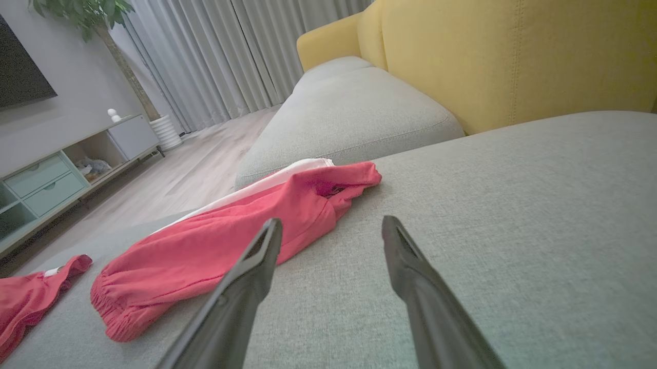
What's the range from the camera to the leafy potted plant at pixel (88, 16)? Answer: 2.29 m
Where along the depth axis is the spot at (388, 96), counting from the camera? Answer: 0.72 m
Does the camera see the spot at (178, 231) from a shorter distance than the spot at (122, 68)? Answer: yes
